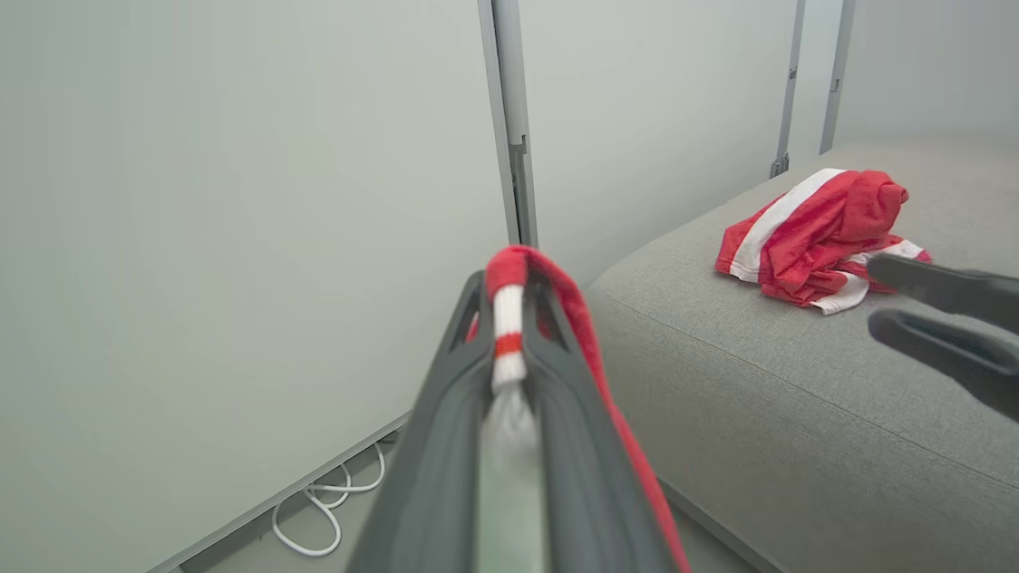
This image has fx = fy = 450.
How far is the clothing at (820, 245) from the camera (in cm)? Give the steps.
True span: about 14.2 cm
Edges: (787, 192), (857, 304)
Span in the image = sqrt((857 - 787)^2 + (304 - 192)^2) = 132 px
Distance = focal length * true span / span in the image = 450 * 14.2 / 132 = 48.4 cm
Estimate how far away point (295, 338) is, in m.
0.645
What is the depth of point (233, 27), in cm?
49.4
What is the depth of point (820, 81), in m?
1.386
